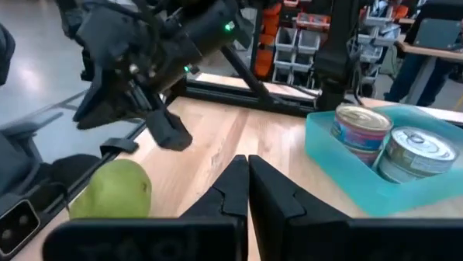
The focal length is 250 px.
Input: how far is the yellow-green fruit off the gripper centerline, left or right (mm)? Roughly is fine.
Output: left 122
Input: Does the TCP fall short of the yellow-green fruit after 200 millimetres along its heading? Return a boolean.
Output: false
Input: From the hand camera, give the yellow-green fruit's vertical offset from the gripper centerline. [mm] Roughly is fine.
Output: down 109
